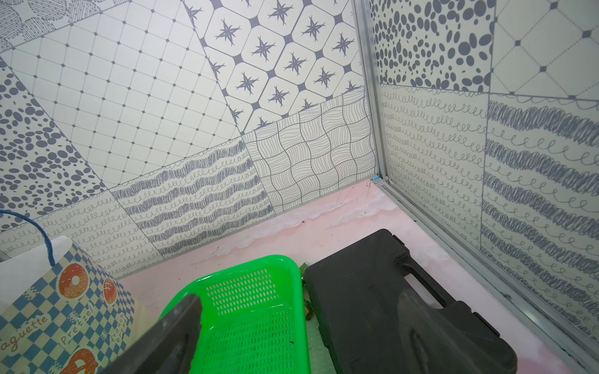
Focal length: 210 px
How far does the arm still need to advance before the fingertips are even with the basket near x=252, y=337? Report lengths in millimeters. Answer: Something like 165mm.
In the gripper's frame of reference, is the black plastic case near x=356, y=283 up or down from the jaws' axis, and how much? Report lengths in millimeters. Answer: It's 202mm down.
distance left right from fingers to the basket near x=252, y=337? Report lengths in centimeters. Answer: Estimate: 8.3cm left.
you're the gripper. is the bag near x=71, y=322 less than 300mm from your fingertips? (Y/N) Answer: N
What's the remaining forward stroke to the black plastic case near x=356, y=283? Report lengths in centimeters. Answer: 17.6cm more.
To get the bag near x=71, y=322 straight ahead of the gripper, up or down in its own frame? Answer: Go down.
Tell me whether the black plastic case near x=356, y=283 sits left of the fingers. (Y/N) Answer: N
